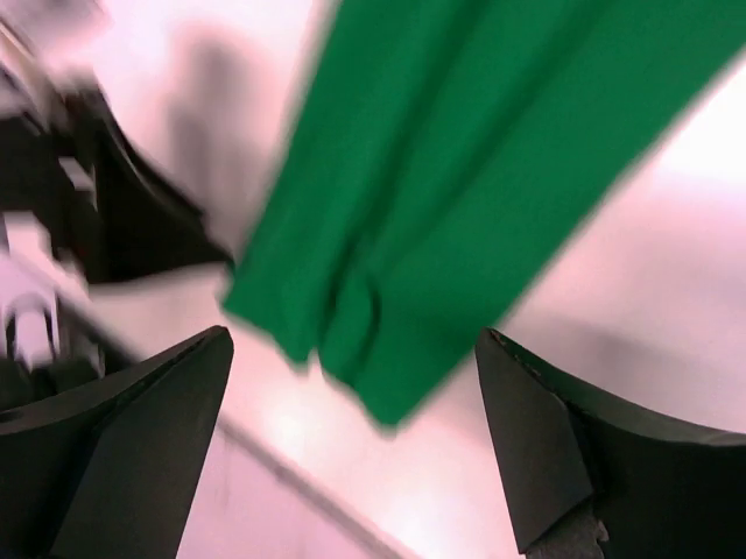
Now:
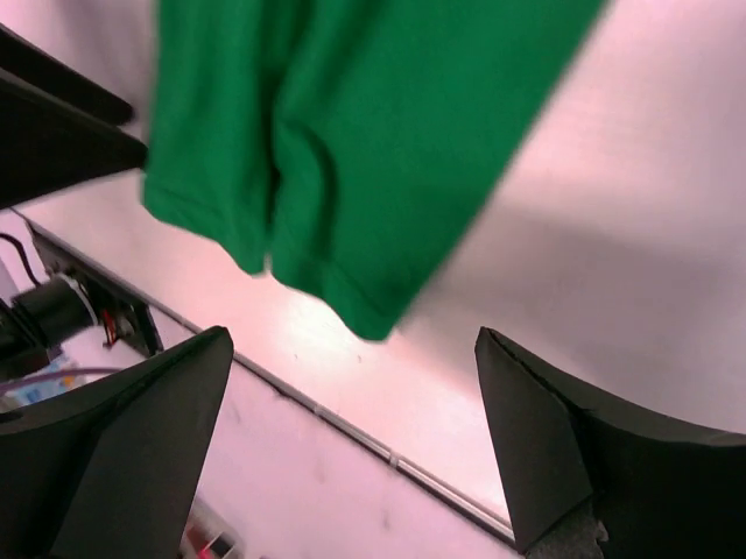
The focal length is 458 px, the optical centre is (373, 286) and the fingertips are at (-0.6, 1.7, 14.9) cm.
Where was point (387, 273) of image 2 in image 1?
[407, 378]
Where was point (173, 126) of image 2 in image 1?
[262, 262]
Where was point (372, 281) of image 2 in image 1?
[394, 383]
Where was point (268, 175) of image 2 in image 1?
[328, 308]
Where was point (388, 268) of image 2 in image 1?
[408, 375]
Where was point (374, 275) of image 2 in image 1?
[397, 379]
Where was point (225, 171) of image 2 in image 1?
[298, 301]
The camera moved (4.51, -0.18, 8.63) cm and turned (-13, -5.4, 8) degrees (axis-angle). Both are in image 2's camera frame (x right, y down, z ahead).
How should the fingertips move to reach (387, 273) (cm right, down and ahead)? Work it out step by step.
Match in image 1: (407, 378)
Lens distortion: small
Without the rotation = (407, 378) rotated by (13, 5.4, -8) degrees = (455, 265)
Shift in x = 455 - 387 = 68 px
Pixels from centre = 455 - 373 = 82 px
Depth = (focal length * move right - pixels from centre * move ahead) / shift = (458 * 4.51 - 82 * 8.63) / 68 = (2065.58 - 707.66) / 68 = 1357.92 / 68 = 20.0 cm
Right of the camera = (x - centre x) * depth / focal length = (387 - 373) * 20.0 / 458 = 0.6 cm
Down from the camera = (y - centre y) * depth / focal length = (273 - 286) * 20.0 / 458 = -0.6 cm
From the fingertips = (right, down, depth) - fingertips = (0.6, -0.6, 20.0) - (-0.6, 1.7, 14.9) = (1.2, -2.3, 5.1) cm
Would closing now pinch that exact spot? no
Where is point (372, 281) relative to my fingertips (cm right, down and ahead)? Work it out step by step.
Match in image 1: (394, 383)
Lens distortion: small
Without the rotation = (394, 383) rotated by (13, 5.4, -8) degrees = (443, 272)
Shift in x = 443 - 372 = 71 px
Pixels from centre = 443 - 373 = 70 px
Depth = (focal length * move right - pixels from centre * move ahead) / shift = (458 * 4.51 - 70 * 8.63) / 71 = (2065.58 - 604.1) / 71 = 1461.48 / 71 = 20.6 cm
Right of the camera = (x - centre x) * depth / focal length = (372 - 373) * 20.6 / 458 = 0.0 cm
Down from the camera = (y - centre y) * depth / focal length = (281 - 286) * 20.6 / 458 = -0.2 cm
From the fingertips = (right, down, depth) - fingertips = (0.0, -0.2, 20.6) - (-0.6, 1.7, 14.9) = (0.6, -1.9, 5.7) cm
Would closing now pinch that exact spot? no
